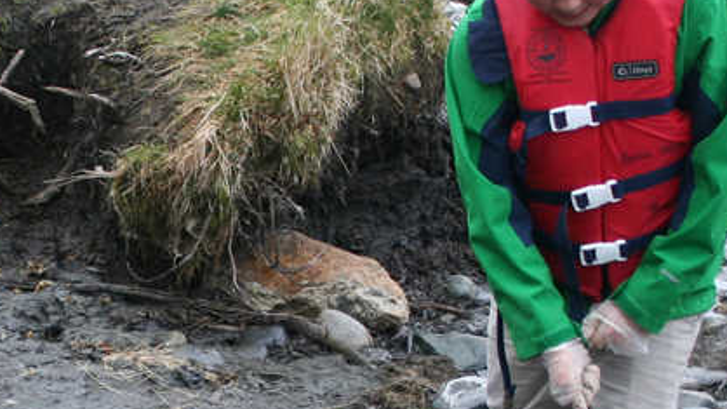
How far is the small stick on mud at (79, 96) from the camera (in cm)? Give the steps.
Endpoints: (45, 85), (116, 107)
True size ≈ 34.8 cm
Size in pixels = sqrt((116 - 45)^2 + (107 - 85)^2) = 74 px
Focal length ≈ 1350 px
Depth = focal length * true size / size in pixels = 1350 * 34.8 / 74 = 634.9 cm
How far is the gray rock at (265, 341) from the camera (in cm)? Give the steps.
Endpoints: (238, 343), (288, 340)
True size ≈ 21.0 cm
Size in pixels = sqrt((288 - 238)^2 + (343 - 340)^2) = 50 px
Depth = focal length * true size / size in pixels = 1350 * 21.0 / 50 = 567.0 cm
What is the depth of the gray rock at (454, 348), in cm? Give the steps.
Endpoints: (413, 338), (487, 346)
True size ≈ 31.8 cm
Size in pixels = sqrt((487 - 413)^2 + (346 - 338)^2) = 74 px
Depth = focal length * true size / size in pixels = 1350 * 31.8 / 74 = 580.1 cm
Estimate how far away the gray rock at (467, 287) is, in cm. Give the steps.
Endpoints: (445, 282), (489, 297)
True size ≈ 22.1 cm
Size in pixels = sqrt((489 - 445)^2 + (297 - 282)^2) = 46 px
Depth = focal length * true size / size in pixels = 1350 * 22.1 / 46 = 648.6 cm
